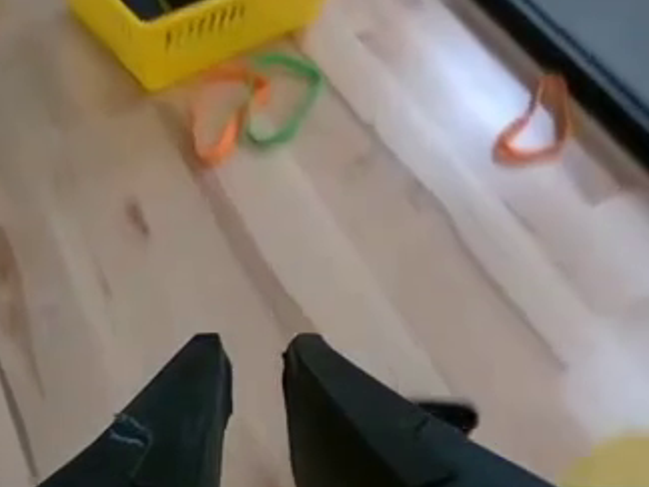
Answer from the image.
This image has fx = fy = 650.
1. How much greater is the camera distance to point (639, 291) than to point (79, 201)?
4.9 cm
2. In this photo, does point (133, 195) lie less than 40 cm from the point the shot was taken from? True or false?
True
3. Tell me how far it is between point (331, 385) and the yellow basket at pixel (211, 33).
29.9 cm
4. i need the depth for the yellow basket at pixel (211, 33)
34.7 cm
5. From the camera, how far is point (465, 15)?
45.8 cm
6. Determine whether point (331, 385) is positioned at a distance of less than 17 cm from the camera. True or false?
True
